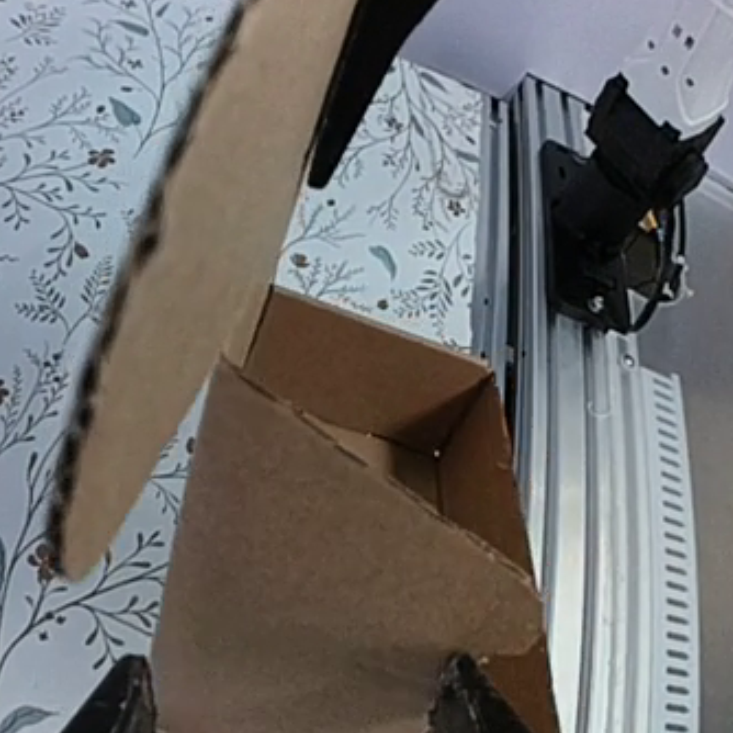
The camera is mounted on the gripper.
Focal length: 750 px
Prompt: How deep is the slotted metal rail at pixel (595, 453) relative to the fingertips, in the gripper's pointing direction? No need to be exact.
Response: 12 in

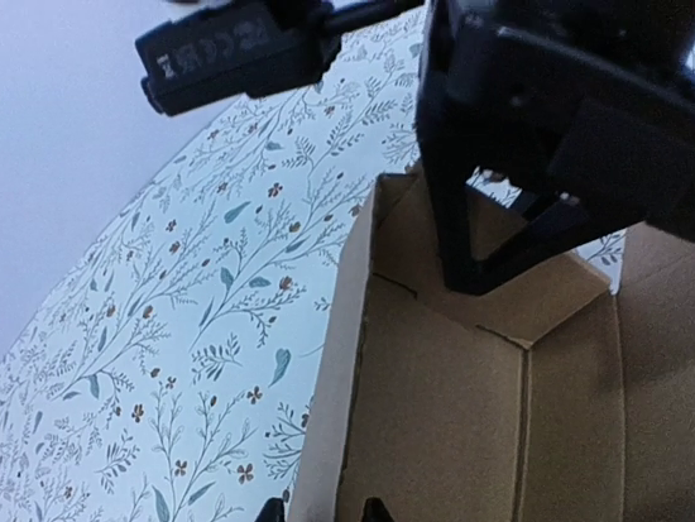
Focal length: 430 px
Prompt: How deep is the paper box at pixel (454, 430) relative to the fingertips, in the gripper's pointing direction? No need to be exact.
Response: 2 in

